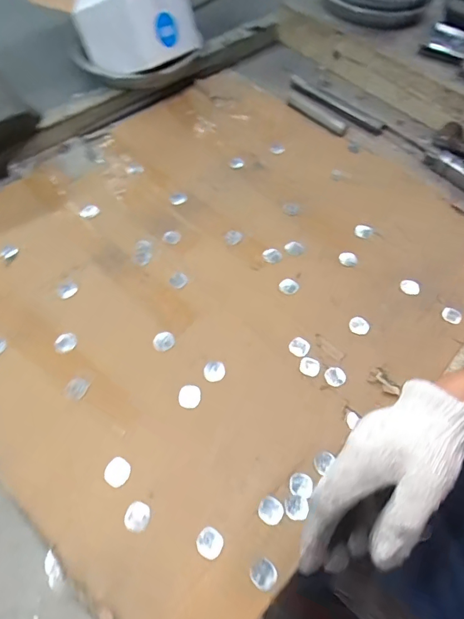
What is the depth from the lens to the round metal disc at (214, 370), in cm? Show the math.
Edges: (203, 372), (225, 372)
Actual span across the view ≈ 2.5 cm
Span in the image = 225 − 203 = 22 px
Focal length ≈ 440 px
Distance from the camera = focal length × actual span / span in the image = 440 × 2.5 / 22 = 50.0 cm
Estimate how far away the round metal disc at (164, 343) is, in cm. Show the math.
Edges: (152, 341), (175, 341)
Actual span across the view ≈ 2.6 cm
Span in the image = 175 − 152 = 23 px
Distance from the camera = focal length × actual span / span in the image = 440 × 2.6 / 23 = 49.7 cm
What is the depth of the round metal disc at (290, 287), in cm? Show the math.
Edges: (278, 286), (299, 286)
Actual span across the view ≈ 2.7 cm
Span in the image = 299 − 278 = 21 px
Distance from the camera = focal length × actual span / span in the image = 440 × 2.7 / 21 = 56.6 cm
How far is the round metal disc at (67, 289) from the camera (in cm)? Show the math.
Edges: (58, 295), (77, 285)
Actual span across the view ≈ 2.7 cm
Span in the image = √((77 − 58)² + (295 − 285)²) = 21 px
Distance from the camera = focal length × actual span / span in the image = 440 × 2.7 / 21 = 56.6 cm
